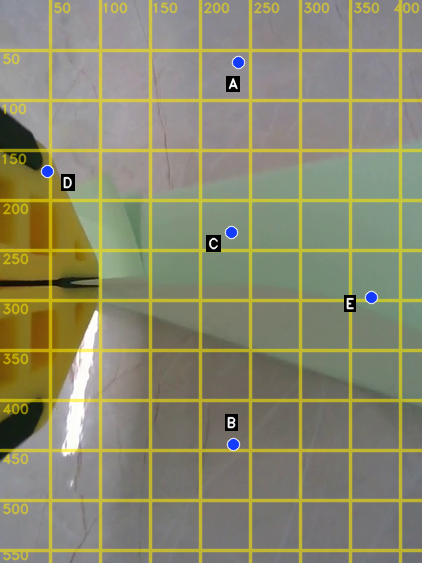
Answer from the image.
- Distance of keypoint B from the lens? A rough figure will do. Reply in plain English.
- The depth of keypoint B is 10cm.
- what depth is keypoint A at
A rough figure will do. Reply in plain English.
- Keypoint A lies at roughly 14cm from the camera.
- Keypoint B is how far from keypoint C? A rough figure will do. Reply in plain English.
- The direct distance between keypoint C and keypoint B works out to 7cm.
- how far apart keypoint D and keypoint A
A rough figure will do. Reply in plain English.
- A straight line from keypoint D to keypoint A would be 11cm long.
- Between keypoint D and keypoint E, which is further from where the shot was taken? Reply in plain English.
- Of keypoint E and keypoint D, the more remote from the camera is keypoint E.
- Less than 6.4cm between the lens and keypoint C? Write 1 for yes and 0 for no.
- 0
